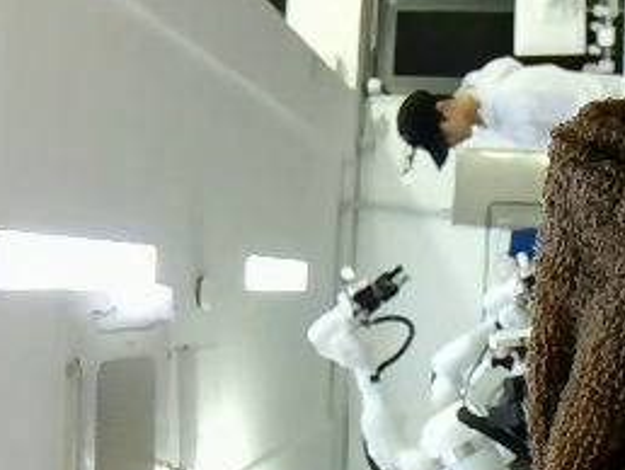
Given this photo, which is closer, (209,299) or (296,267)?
(209,299)

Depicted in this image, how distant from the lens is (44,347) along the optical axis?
2.682 meters

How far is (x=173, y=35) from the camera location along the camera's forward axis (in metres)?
3.468

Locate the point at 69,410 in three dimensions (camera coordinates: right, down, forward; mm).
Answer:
(-817, 568, 2827)

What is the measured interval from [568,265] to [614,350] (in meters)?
0.014

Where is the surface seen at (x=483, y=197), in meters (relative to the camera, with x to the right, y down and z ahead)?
(1.181, -0.269, 6.069)

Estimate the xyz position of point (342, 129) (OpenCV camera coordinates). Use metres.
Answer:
(0.193, -0.704, 5.858)

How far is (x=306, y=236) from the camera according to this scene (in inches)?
206.91

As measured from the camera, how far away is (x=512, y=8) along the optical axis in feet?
19.510

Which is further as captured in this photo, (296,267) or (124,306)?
(296,267)

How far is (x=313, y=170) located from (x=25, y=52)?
117.28 inches

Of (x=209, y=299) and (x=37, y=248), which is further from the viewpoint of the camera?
(x=209, y=299)

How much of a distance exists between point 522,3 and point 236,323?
8.723 ft

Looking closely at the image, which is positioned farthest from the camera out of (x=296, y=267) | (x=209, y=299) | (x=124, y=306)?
(x=296, y=267)

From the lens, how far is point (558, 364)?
120 mm

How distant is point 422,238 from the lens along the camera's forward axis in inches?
238.93

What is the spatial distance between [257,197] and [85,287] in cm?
168.3

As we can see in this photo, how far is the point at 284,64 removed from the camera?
481.6 cm

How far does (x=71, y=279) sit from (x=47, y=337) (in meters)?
0.229

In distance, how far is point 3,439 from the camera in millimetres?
2466

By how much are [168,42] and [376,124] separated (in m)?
2.826

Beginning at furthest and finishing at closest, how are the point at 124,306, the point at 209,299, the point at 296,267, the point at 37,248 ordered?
the point at 296,267 > the point at 209,299 > the point at 124,306 > the point at 37,248

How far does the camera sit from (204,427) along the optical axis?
3892mm
